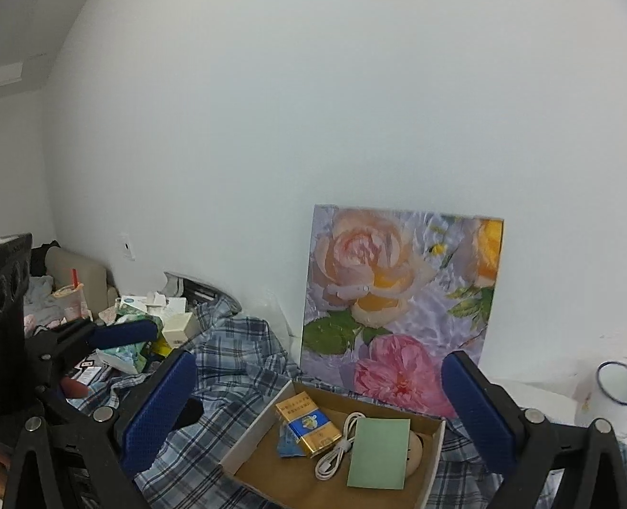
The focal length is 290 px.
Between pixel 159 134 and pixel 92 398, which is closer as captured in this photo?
pixel 92 398

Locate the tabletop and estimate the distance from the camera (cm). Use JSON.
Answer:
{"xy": [541, 394], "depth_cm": 35.5}

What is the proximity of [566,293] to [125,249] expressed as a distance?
132.4cm

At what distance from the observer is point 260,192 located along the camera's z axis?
57.0cm

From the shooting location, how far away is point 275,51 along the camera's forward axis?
465 millimetres

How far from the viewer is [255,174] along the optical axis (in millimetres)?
564

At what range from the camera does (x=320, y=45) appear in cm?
42.0

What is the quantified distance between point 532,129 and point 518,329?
31.4cm

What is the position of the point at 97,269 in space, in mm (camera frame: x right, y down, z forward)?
(-1050, 61, 1139)

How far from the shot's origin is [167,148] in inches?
27.28

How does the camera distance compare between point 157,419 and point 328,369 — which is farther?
point 328,369

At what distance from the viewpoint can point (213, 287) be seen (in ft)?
2.160

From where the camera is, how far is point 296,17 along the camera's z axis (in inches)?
16.62

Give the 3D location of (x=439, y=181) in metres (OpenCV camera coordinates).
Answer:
(0.186, -0.109, 0.397)

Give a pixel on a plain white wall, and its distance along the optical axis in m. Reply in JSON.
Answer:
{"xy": [317, 91], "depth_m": 0.452}

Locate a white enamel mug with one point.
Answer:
[618, 399]

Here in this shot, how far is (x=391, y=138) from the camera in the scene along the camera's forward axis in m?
0.415

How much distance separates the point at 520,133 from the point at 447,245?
0.671 feet

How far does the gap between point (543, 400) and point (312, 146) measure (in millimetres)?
609

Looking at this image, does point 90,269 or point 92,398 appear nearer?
point 92,398
